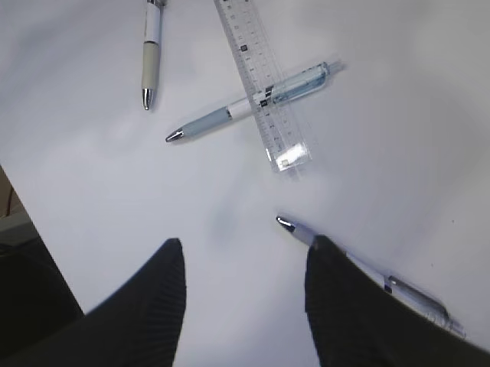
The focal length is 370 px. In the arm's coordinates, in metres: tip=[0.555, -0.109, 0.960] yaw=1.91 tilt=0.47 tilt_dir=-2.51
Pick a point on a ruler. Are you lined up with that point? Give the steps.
Ruler: at (264, 85)
Spot straight below the gripper: (271, 207)
Gap right in the image ~ -0.005 m
Gap up in the image ~ 0.096 m
Image right, in the arm's axes = (cos(yaw), sin(yaw)) = (cos(1.91), sin(1.91)) = (-0.333, 0.943)
Image up, in the arm's axes = (-sin(yaw), cos(yaw)) = (-0.943, -0.333)
Move = gap right * image right + gap up * image up = -0.005 * (-0.333, 0.943) + 0.096 * (-0.943, -0.333) = (-0.089, -0.037) m
New position = tip + move = (0.555, -0.109) + (-0.089, -0.037) = (0.466, -0.146) m
Length of the move = sqrt((-0.089)**2 + (-0.037)**2) = 0.096 m
Lined up (within 0.02 m)? 0.096 >= 0.02, so no
